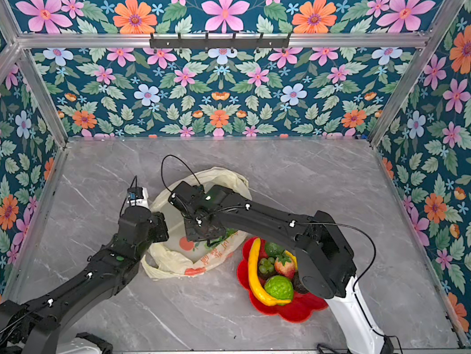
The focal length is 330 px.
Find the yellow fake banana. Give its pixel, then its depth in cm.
(261, 291), 82.2 cm
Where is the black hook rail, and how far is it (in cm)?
(207, 43), 93.2 cm
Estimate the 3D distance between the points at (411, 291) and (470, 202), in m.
0.28
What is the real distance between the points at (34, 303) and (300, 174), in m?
0.90
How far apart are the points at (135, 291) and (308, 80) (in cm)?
84.3
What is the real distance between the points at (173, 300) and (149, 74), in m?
0.69
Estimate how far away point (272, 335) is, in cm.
81.3
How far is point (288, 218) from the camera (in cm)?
58.8
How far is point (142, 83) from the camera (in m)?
1.08
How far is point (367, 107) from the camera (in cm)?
116.8
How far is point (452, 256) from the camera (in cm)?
90.3
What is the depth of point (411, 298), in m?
0.87
